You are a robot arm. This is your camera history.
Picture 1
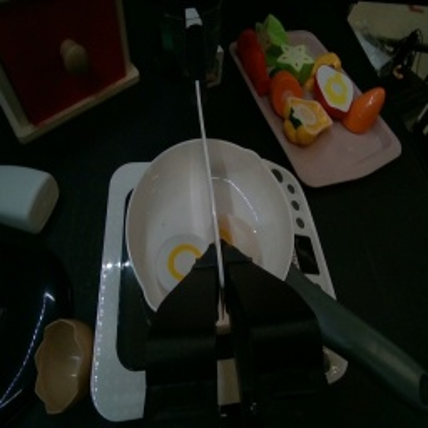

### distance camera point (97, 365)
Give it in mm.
184 millimeters

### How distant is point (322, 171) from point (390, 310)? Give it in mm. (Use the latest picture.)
131 millimeters

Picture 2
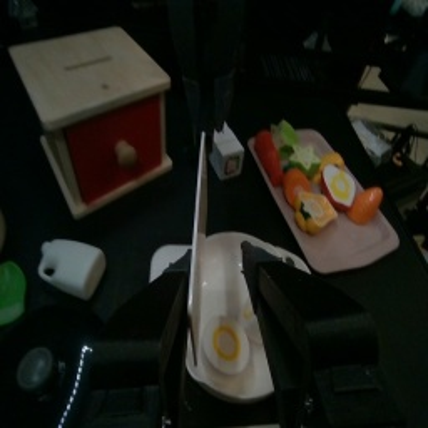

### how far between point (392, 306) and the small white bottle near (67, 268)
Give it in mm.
405 millimeters

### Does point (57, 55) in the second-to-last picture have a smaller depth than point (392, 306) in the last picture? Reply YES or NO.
YES

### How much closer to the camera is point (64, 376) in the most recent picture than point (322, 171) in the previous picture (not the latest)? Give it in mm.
53 millimeters

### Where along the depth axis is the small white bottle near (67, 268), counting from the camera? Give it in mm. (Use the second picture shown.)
300 millimeters

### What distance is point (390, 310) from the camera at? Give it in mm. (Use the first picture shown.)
249 millimeters

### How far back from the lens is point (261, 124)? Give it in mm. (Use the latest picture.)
545 millimeters

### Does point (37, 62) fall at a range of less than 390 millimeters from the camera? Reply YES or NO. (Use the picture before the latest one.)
YES

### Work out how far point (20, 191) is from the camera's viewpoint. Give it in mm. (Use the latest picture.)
392 millimeters

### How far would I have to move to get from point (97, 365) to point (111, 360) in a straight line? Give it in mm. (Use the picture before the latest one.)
9 millimeters

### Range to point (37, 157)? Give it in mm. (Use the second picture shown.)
433 millimeters

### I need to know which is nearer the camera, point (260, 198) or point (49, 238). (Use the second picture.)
Point (49, 238)

